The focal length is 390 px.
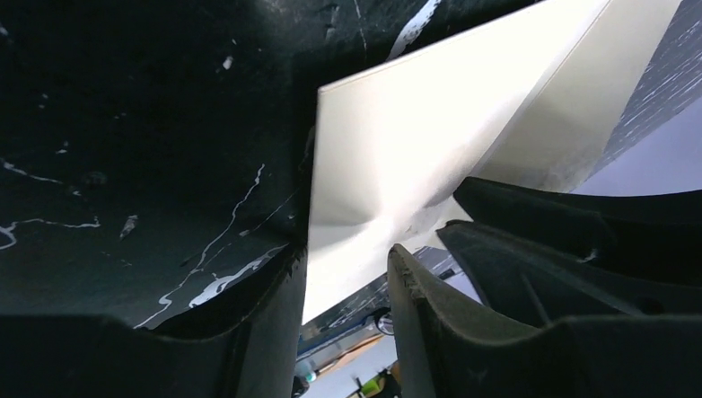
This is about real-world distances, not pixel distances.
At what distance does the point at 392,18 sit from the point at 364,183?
0.197ft

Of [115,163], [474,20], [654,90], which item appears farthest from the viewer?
[654,90]

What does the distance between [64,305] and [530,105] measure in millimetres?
170

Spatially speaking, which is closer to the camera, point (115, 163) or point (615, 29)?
point (115, 163)

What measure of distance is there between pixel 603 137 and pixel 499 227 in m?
0.062

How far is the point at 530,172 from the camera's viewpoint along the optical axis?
204 mm

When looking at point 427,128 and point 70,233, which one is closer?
point 70,233

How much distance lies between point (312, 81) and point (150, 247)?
57 millimetres

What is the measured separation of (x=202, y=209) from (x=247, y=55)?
0.145 feet

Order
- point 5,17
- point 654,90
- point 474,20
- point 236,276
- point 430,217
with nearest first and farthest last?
1. point 5,17
2. point 474,20
3. point 236,276
4. point 430,217
5. point 654,90

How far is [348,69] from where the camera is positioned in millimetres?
80

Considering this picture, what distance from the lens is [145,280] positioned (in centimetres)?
10.7

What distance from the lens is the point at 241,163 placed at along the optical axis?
8.7 centimetres

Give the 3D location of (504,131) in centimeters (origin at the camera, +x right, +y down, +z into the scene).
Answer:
(6.6, -2.9, 16.6)

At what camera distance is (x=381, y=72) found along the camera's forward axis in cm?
8.3

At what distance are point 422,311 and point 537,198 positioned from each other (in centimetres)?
12.6

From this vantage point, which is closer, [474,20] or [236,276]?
[474,20]

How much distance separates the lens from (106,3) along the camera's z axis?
46mm

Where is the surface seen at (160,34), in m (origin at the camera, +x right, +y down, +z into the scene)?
(-0.026, -0.022, 0.052)

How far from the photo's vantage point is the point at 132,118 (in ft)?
0.200

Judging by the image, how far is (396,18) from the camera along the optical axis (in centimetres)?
7.5

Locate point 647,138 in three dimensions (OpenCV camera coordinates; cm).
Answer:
(52.2, -10.6, 67.4)

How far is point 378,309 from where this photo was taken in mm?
519
